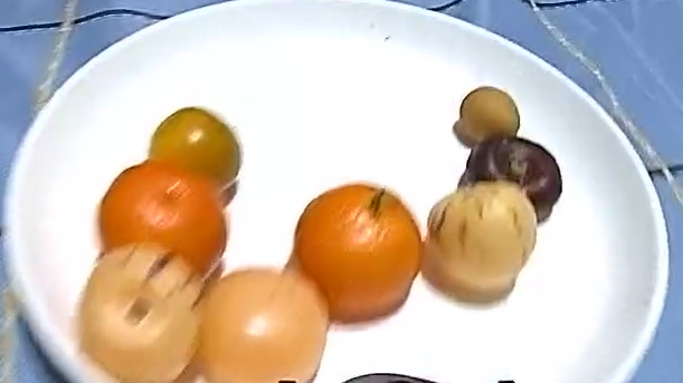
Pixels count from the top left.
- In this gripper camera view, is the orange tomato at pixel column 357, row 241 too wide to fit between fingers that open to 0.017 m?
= Yes
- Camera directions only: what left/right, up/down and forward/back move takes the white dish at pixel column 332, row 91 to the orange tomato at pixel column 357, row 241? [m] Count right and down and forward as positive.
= [+0.018, +0.073, -0.105]
